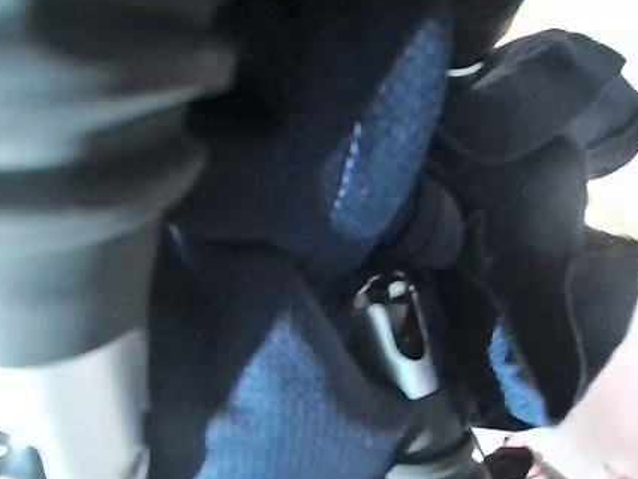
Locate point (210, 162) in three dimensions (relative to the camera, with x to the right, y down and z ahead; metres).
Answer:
(-0.018, -0.013, 0.080)

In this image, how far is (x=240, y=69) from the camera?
0.081 m

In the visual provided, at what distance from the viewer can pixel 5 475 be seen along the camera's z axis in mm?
67

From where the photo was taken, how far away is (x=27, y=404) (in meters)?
0.060

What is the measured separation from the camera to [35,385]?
0.058 m

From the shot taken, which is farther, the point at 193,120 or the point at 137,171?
the point at 193,120

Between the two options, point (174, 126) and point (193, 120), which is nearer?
point (174, 126)

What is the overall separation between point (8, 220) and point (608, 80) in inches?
6.52

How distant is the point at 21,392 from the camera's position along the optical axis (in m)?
0.058

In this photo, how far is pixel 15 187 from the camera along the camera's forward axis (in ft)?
0.154

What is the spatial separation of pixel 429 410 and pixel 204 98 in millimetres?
101

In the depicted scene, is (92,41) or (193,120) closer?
(92,41)

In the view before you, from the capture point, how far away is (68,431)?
0.209ft

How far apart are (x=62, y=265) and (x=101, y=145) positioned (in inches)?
0.57

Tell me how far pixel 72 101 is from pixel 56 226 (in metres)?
0.013

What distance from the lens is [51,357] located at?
2.25 inches

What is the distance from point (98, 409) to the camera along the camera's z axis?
2.55 inches

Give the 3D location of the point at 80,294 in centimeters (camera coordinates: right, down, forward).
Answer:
(-2.9, 0.7, 5.5)

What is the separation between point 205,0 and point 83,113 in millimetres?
19

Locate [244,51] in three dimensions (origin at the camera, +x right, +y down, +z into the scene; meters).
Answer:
(-0.012, -0.031, 0.081)
